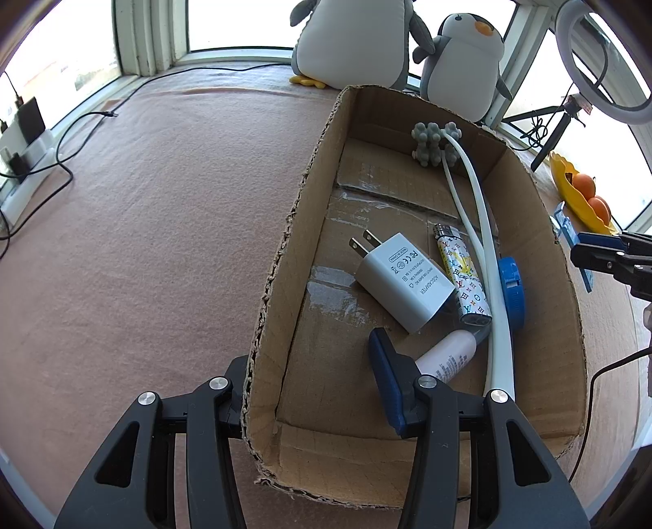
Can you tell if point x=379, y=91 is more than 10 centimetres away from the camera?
yes
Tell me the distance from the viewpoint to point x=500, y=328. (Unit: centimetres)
12
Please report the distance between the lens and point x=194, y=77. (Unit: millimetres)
305
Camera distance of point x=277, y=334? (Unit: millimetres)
90
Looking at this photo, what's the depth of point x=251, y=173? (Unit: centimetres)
19
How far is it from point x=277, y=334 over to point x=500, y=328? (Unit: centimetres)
12
